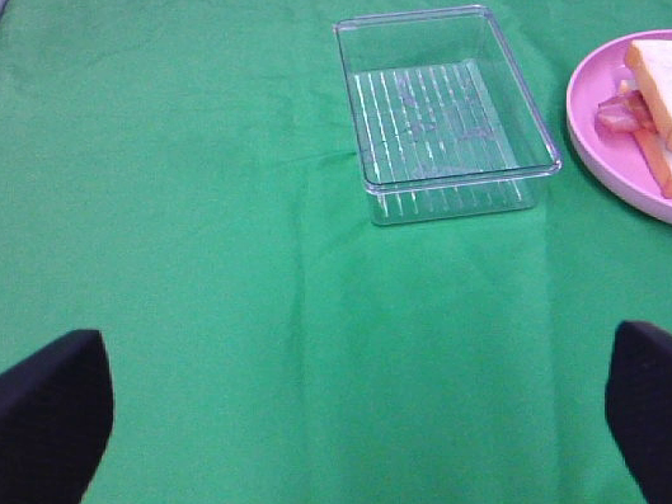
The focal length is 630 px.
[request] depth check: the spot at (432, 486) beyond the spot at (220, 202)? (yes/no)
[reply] no
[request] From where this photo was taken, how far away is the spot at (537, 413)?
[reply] The z-distance from the camera to the spot at (537, 413) is 36.7 cm.
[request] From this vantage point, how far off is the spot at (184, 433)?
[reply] In camera coordinates, the spot at (184, 433) has a depth of 37.0 cm.
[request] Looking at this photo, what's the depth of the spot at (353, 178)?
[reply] The camera is separated from the spot at (353, 178) by 47.4 cm.
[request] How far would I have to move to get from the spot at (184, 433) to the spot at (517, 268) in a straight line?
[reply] The Euclidean distance from the spot at (184, 433) to the spot at (517, 268) measures 23.3 cm.
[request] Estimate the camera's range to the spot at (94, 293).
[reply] From the lens, the spot at (94, 293) is about 42.5 cm away.
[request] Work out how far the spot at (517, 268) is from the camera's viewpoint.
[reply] The z-distance from the camera to the spot at (517, 268) is 42.2 cm.
